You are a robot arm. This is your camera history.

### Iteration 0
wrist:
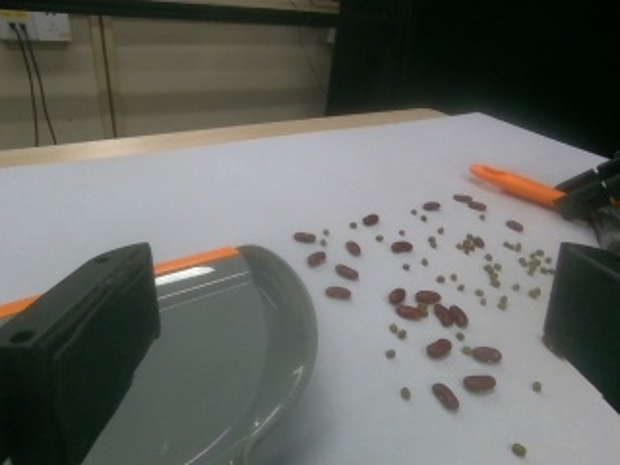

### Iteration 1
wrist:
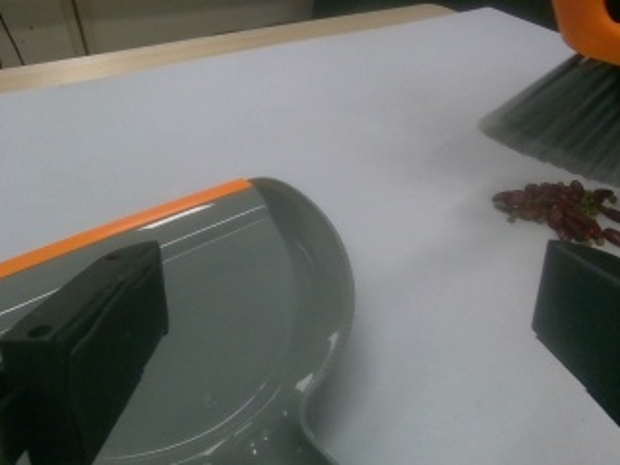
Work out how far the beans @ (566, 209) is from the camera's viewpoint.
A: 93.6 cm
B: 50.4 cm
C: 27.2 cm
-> C
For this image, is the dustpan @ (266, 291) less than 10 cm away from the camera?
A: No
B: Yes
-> A
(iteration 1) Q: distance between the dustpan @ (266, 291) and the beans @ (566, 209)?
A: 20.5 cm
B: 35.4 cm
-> A
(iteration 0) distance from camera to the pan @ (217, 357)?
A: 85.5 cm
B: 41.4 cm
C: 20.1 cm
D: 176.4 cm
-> C
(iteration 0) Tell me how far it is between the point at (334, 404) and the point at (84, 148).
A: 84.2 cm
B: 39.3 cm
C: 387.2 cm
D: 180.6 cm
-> B
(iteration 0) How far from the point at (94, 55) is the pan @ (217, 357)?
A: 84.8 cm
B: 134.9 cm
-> B
